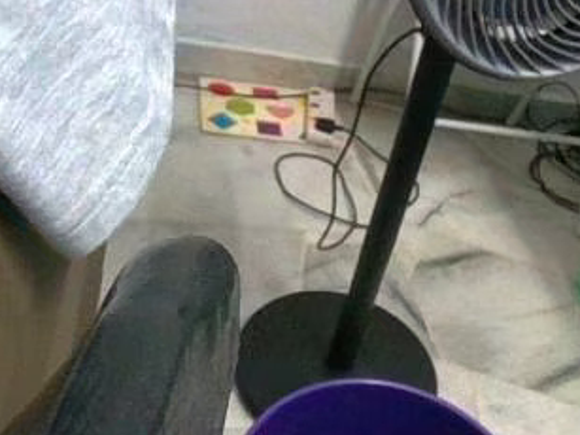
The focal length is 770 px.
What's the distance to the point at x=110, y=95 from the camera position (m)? about 0.307 meters
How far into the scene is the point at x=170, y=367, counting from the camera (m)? about 0.069 meters
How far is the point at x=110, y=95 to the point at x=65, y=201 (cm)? about 5.2 centimeters
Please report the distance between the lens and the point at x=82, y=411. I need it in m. about 0.064 meters
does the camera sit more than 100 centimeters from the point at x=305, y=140 yes
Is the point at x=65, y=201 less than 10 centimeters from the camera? no
